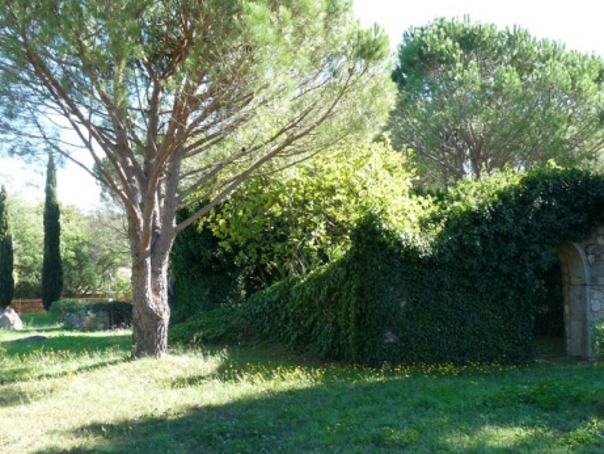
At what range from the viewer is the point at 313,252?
1687cm

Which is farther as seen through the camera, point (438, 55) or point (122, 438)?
point (438, 55)

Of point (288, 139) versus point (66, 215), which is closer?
point (288, 139)

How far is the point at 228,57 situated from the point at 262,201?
19.9 ft

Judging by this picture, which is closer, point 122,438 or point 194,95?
point 122,438

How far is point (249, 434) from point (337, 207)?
9.91m

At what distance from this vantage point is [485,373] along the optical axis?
37.1 ft

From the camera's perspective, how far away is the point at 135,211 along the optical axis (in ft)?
40.5

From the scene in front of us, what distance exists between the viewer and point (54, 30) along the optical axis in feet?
34.0

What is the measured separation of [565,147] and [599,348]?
1711cm

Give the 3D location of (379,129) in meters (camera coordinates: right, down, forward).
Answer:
(1.44, -1.82, 13.12)

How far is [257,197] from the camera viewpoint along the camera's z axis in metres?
16.6

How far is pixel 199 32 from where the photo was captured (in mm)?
11150

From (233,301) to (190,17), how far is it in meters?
9.47

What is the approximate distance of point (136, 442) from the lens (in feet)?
22.3

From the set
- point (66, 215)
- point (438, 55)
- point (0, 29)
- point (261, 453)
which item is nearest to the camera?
point (261, 453)

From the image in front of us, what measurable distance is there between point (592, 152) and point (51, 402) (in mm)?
19775

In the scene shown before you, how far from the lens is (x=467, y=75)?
928 inches

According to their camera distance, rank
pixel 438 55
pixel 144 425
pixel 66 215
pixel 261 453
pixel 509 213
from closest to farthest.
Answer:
pixel 261 453 → pixel 144 425 → pixel 509 213 → pixel 438 55 → pixel 66 215

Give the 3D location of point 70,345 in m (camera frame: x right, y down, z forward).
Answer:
(-5.48, 2.81, 17.47)

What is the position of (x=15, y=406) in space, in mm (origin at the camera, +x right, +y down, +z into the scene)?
(-3548, 2219, 9208)

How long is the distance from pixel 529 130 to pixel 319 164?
10.3 meters

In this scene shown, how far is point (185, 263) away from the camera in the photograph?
65.5ft
